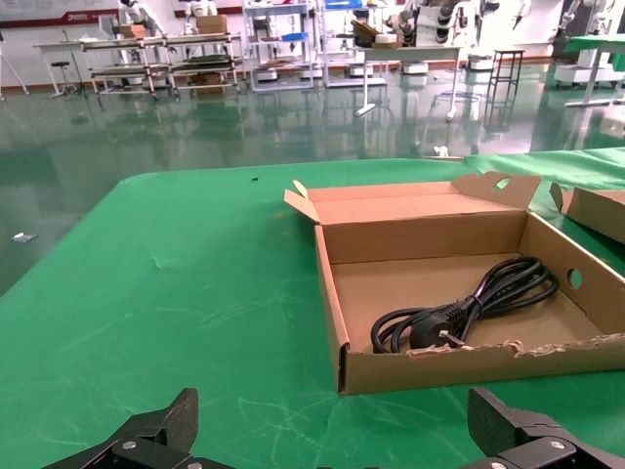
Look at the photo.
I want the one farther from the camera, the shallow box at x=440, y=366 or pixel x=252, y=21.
Pixel x=252, y=21.
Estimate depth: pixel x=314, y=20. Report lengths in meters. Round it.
Around 4.38 m.
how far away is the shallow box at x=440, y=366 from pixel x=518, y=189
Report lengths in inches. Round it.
Around 12 in.
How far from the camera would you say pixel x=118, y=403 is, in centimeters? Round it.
Around 30 cm.
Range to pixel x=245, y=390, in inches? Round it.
Around 12 in.
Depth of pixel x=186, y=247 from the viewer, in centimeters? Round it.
Around 52 cm.
